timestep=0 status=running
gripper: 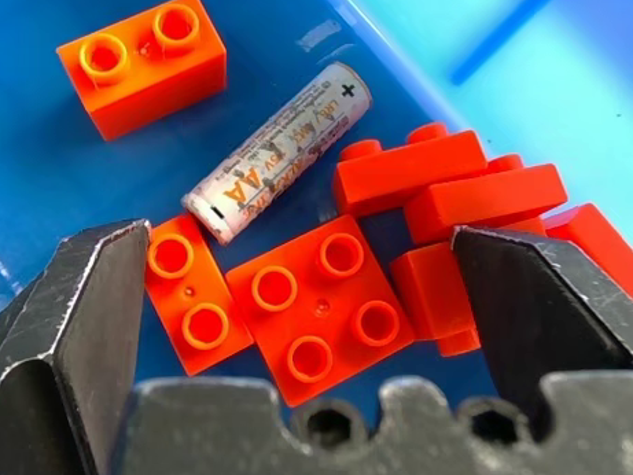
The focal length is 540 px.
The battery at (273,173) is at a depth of 11.2 centimetres.
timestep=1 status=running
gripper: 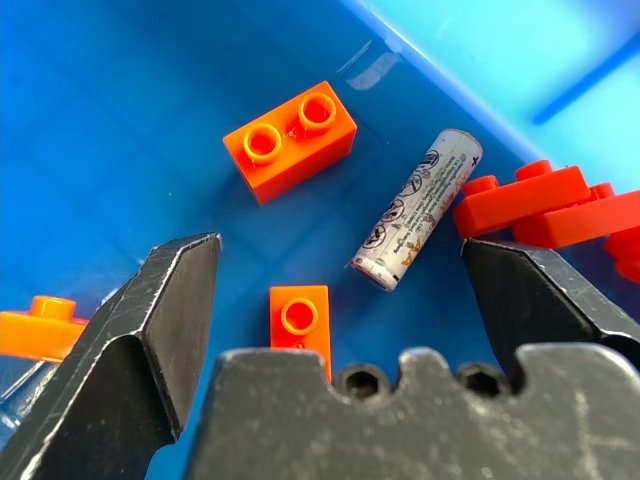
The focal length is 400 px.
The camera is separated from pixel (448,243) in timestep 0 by 11.2 centimetres.
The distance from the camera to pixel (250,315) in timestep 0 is 10.9 centimetres.
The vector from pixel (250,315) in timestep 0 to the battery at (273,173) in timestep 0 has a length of 2.9 centimetres.
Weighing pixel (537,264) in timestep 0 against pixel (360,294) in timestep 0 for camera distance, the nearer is pixel (537,264) in timestep 0.
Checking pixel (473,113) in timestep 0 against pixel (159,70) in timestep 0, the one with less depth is pixel (159,70) in timestep 0.
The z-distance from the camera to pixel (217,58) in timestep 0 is 11.0 centimetres.
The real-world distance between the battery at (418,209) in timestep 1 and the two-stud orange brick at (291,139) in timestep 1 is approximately 3.7 centimetres.
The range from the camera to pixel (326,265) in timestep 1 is 11.1 centimetres.
